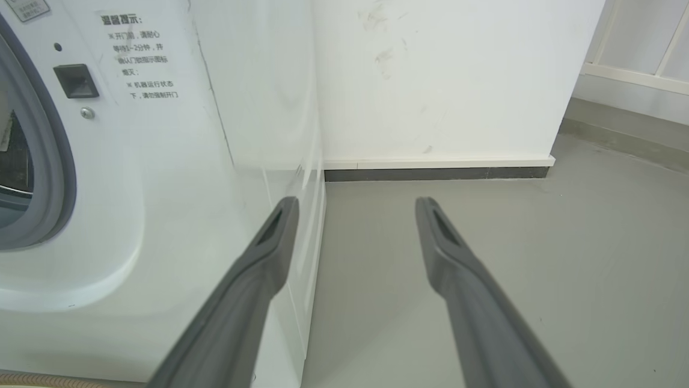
The camera sees the white wall near 450,66 at a depth of 29.0 inches.
Between the point at 171,32 and the dark skirting strip near 439,172, the greater distance from the camera belongs to the dark skirting strip near 439,172.
The distance from the camera to the point at 475,174 is 35.6 inches.
The vector from the point at 313,328 to the white wall near 450,66 has a length of 27.0 inches.
The camera depth at the point at 70,308 is 13.0 inches.
For the point at 460,311 versus the point at 306,24, closer to the camera is the point at 460,311.
Of the point at 313,328 and the point at 651,223, the more remote from the camera is the point at 651,223.
The distance of the dark skirting strip near 439,172 from the point at 460,311 is about 34.5 inches.
